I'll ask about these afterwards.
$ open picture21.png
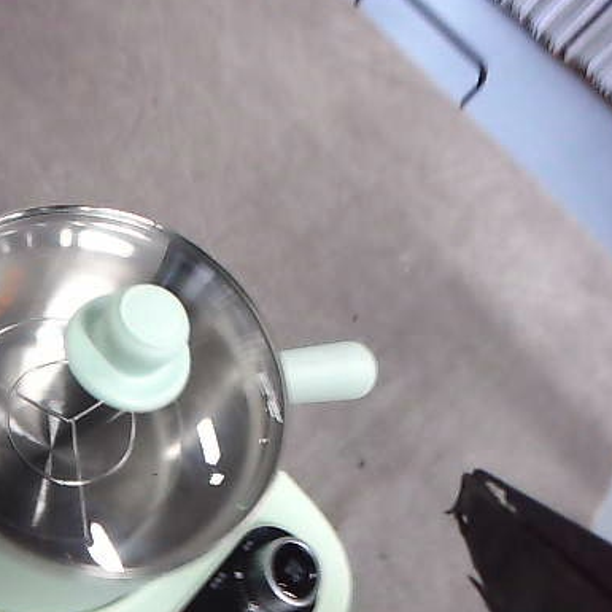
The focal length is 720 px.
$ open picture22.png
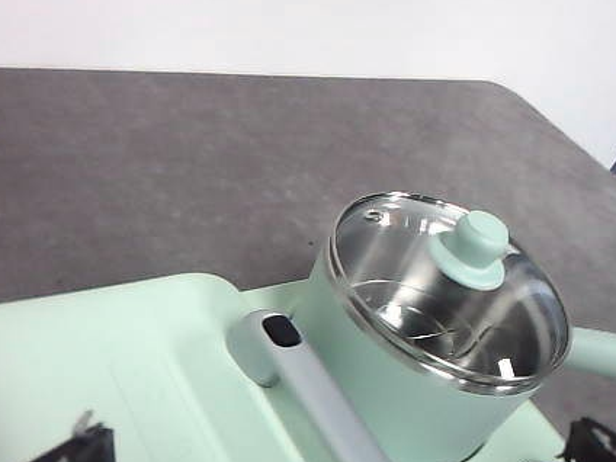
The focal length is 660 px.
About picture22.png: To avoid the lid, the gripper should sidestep left.
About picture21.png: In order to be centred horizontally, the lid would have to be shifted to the right.
